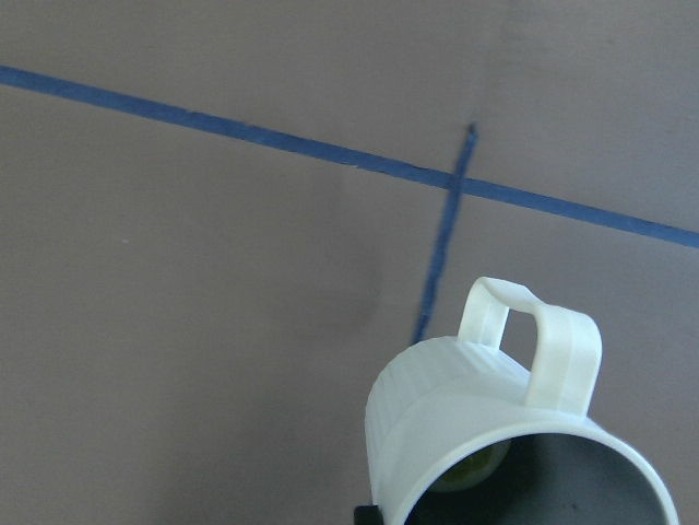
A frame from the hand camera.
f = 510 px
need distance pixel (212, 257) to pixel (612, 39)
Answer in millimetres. 270mm
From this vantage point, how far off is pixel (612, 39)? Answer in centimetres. 30.6cm
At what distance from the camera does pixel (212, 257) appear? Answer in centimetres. 28.2cm
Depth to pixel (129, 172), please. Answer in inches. 10.8in
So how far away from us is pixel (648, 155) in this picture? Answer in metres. 0.314m
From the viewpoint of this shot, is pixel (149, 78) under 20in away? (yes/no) yes
